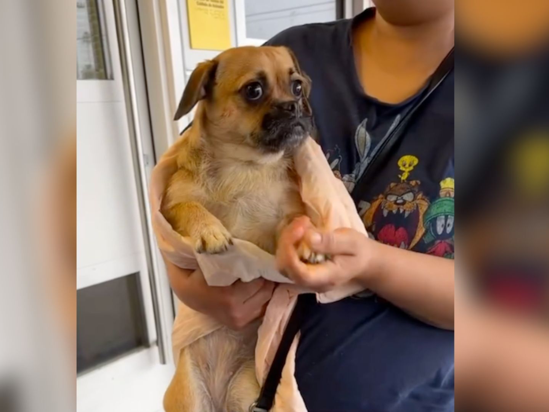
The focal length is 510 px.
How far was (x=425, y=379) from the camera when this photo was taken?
2.42 feet

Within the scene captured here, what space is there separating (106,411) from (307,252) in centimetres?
145

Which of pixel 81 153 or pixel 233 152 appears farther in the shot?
pixel 81 153

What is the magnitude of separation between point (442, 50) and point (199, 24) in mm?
1013

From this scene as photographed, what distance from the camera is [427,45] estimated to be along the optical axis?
83 cm

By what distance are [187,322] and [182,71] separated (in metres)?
0.90

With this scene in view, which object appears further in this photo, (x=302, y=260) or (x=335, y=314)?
(x=335, y=314)

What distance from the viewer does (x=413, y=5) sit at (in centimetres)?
78

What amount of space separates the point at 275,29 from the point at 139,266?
0.95 metres

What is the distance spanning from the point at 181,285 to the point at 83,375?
3.27 feet

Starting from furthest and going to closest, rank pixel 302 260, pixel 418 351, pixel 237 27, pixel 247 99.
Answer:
pixel 237 27
pixel 247 99
pixel 418 351
pixel 302 260

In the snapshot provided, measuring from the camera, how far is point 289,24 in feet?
6.09

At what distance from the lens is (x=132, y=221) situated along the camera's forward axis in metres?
1.76

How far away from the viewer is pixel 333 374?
0.77 meters

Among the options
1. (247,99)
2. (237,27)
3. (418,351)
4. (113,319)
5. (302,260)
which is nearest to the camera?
(302,260)

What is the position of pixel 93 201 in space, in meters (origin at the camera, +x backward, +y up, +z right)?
(-1.63, 0.02, -0.58)

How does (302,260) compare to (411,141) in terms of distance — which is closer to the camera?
(302,260)

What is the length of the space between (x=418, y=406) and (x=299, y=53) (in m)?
0.67

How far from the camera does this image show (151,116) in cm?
171

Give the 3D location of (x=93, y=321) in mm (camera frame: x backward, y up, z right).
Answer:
(-1745, -396, -621)

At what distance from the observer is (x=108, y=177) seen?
1.67 meters

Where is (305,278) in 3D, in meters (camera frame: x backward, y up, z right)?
(-0.58, -0.08, 0.03)

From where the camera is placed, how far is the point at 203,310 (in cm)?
89
